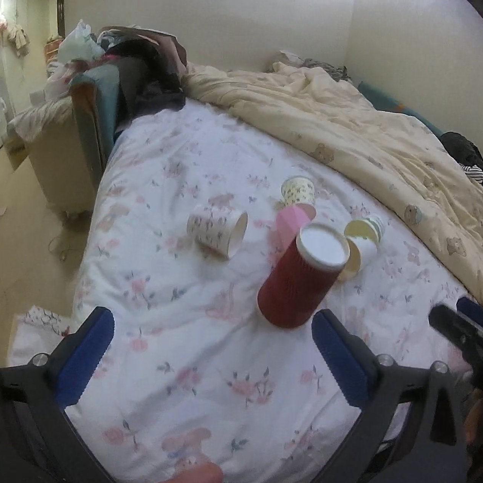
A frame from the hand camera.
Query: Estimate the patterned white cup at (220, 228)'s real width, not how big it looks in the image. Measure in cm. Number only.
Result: 6.0
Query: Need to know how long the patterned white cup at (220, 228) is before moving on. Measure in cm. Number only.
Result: 8.9
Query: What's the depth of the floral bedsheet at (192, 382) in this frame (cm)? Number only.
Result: 22.4
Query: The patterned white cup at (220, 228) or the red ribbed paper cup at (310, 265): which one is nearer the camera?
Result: red ribbed paper cup
